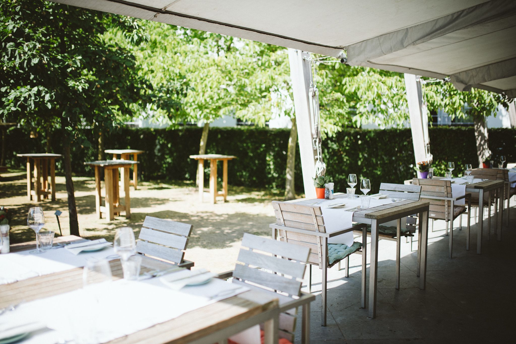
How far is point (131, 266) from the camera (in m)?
1.972
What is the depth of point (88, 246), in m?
2.454
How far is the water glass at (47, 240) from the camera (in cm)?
246.9
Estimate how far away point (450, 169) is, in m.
6.428
